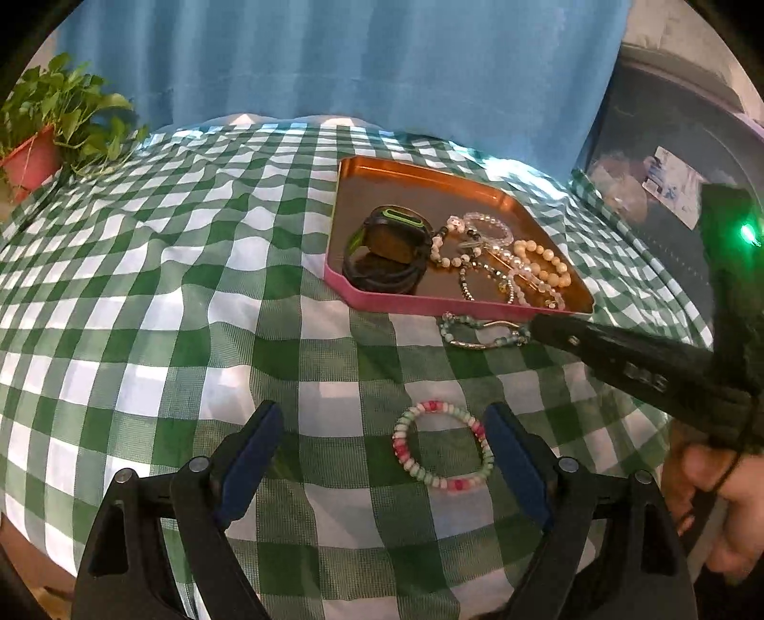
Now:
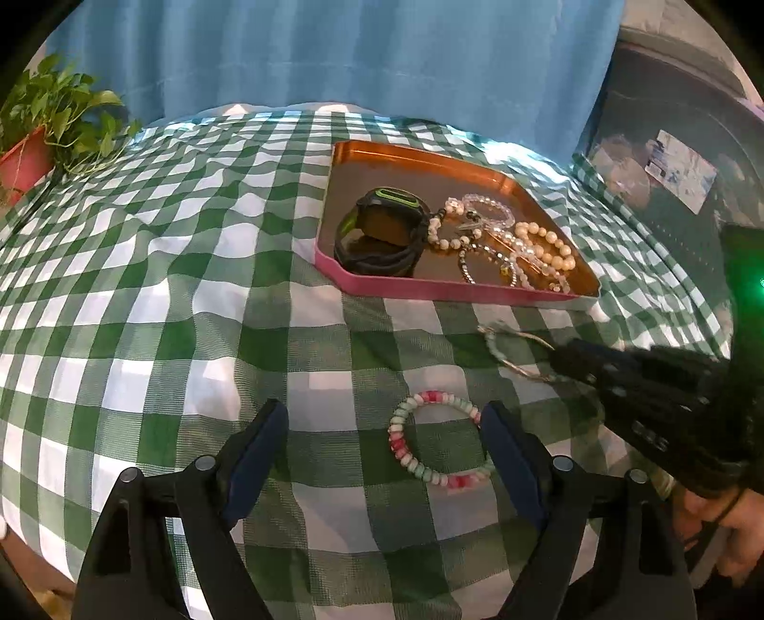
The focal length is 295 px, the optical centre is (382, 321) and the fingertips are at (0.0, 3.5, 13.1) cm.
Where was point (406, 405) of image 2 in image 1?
[409, 414]
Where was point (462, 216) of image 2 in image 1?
[463, 234]
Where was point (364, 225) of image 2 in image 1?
[370, 243]
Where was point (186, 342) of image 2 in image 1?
[201, 350]
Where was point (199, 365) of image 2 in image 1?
[214, 372]
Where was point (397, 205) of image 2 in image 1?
[402, 225]
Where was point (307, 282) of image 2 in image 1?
[317, 296]
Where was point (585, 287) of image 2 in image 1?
[579, 303]
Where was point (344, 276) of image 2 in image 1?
[352, 292]
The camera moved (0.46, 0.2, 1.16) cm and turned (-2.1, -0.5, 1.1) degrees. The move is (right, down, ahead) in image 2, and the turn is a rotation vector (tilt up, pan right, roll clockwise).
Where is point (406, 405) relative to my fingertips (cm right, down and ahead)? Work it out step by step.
In image 1: (409, 414)
Lens distortion: small
Without the rotation = (409, 414) rotated by (2.1, 0.5, -1.1) degrees = (413, 402)
Parallax in x = 413 - 406 = 7 px, too small to triangulate
Depth by eye: about 13.7 cm
Right of the camera = (x - centre x) * depth / focal length = (406 - 382) * 13.7 / 295 = 1.1 cm
Down from the camera = (y - centre y) * depth / focal length = (405 - 321) * 13.7 / 295 = 3.9 cm
Offset = (right, down, depth) - fingertips = (1.1, 3.9, 13.7) - (0.0, 3.5, 13.1) = (1.1, 0.4, 0.6) cm
Between the fingers? yes
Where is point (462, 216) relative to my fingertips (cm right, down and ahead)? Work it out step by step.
In image 1: (463, 234)
Lens distortion: small
Without the rotation = (463, 234) rotated by (2.1, 0.5, -1.1) degrees = (465, 220)
Parallax in y = 220 - 216 = 4 px, too small to triangulate
Depth by eye: about 27.2 cm
Right of the camera: about 8.0 cm
Down from the camera: about -10.5 cm
Offset = (right, down, depth) - fingertips = (8.0, -10.5, 27.2) - (0.0, 3.5, 13.1) = (8.0, -14.0, 14.1) cm
Between the fingers? no
